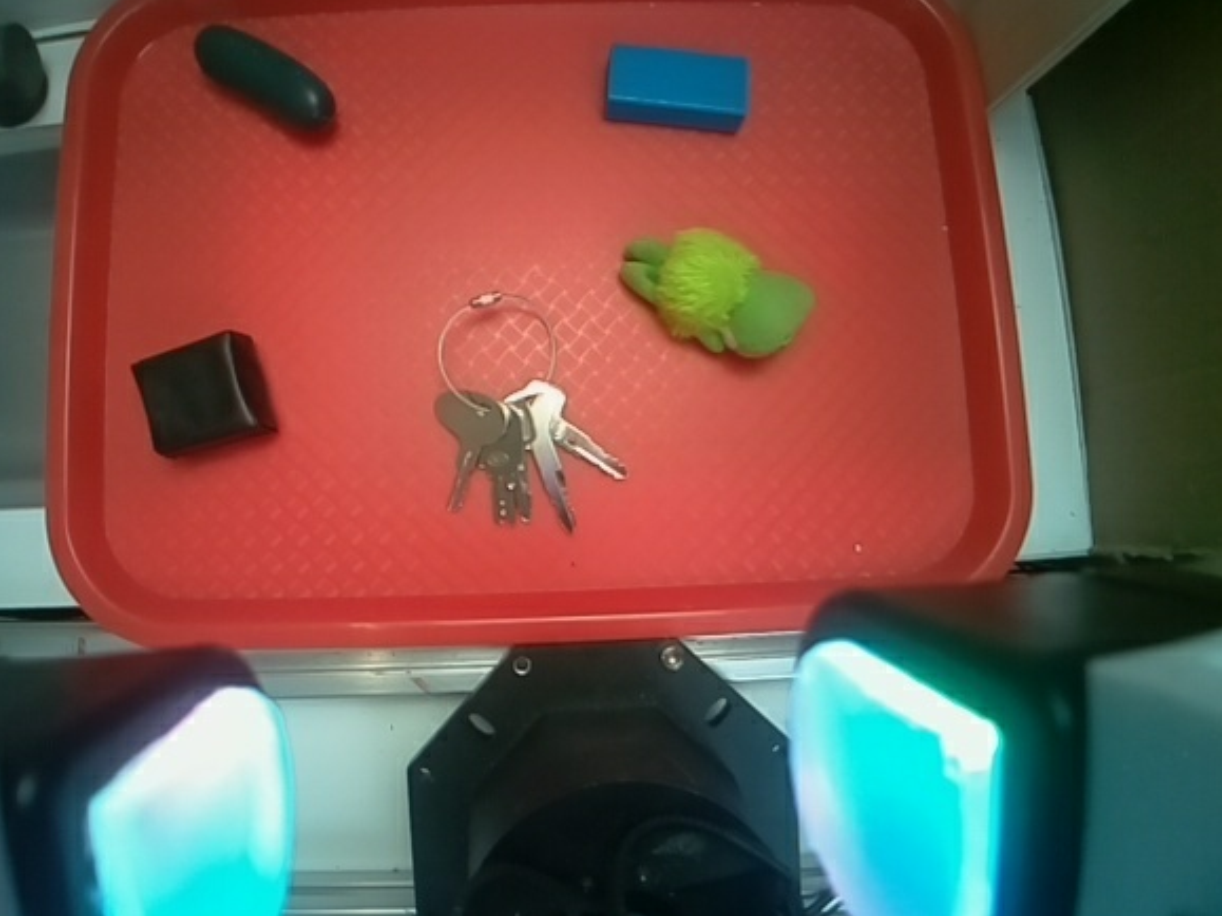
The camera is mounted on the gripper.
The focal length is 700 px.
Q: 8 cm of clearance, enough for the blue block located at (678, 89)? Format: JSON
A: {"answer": true}
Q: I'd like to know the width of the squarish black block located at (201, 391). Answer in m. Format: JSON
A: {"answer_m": 0.048}
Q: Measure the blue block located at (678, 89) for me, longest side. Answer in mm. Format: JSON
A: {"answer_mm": 61}
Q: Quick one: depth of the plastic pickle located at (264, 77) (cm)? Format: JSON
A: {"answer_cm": 28.5}
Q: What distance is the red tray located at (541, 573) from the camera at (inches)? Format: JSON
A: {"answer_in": 11.3}
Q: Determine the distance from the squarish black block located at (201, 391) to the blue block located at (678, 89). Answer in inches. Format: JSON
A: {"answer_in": 9.3}
